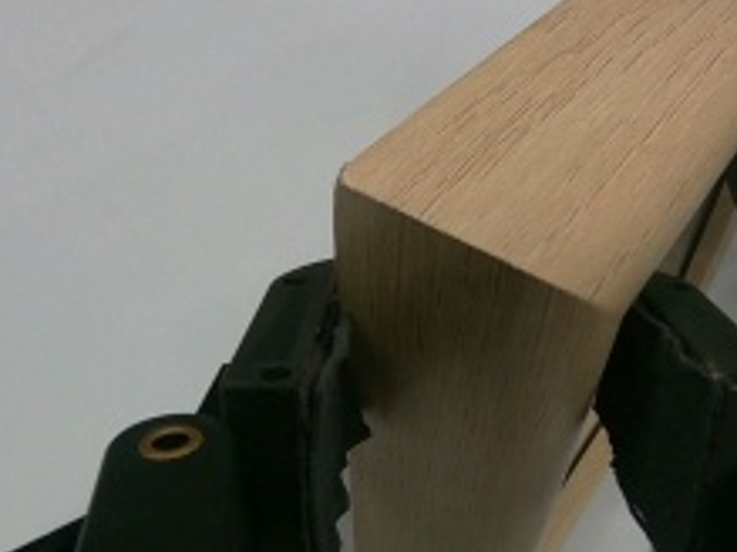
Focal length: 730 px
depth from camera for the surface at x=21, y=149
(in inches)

10.5 inches

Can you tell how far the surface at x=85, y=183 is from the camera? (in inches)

10.0 inches

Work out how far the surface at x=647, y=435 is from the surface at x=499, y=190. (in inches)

1.2 inches

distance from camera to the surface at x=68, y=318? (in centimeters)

21.5 centimeters

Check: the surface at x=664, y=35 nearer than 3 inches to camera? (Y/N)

N

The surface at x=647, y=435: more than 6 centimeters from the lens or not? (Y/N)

Y

